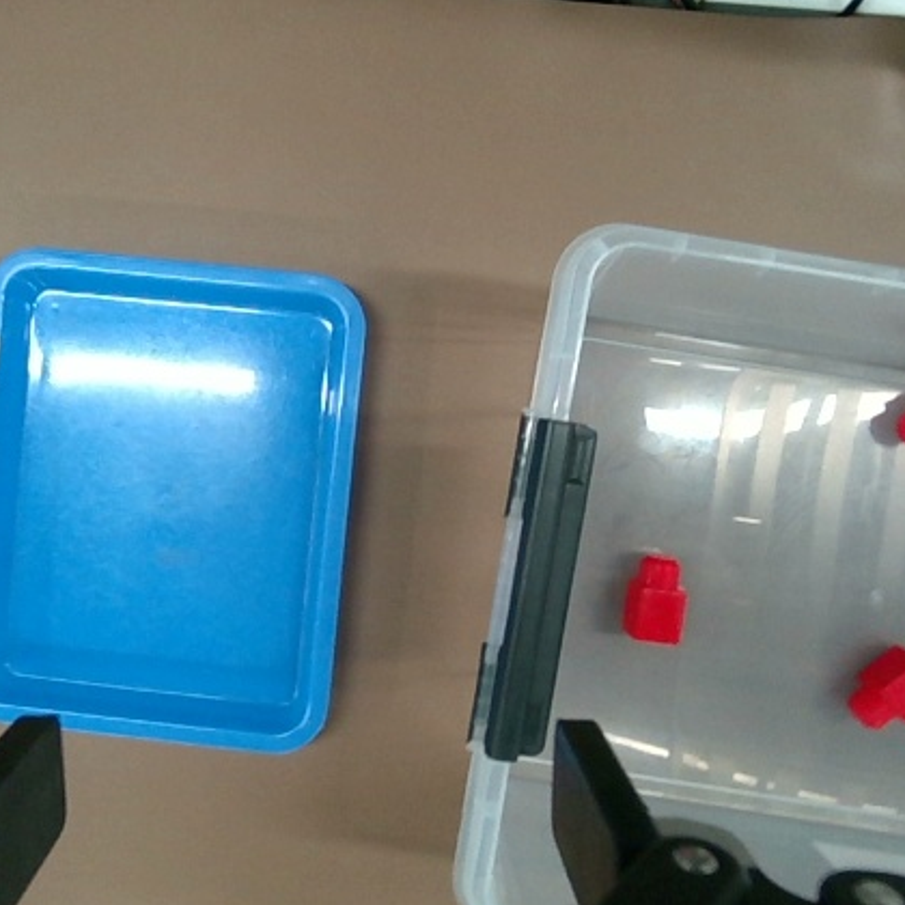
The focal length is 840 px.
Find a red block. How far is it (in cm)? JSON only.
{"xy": [653, 602], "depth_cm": 56.1}
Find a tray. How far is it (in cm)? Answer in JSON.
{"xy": [171, 496], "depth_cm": 60.3}
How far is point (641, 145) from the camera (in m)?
0.587
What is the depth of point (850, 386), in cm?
58.8
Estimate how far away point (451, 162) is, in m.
0.590
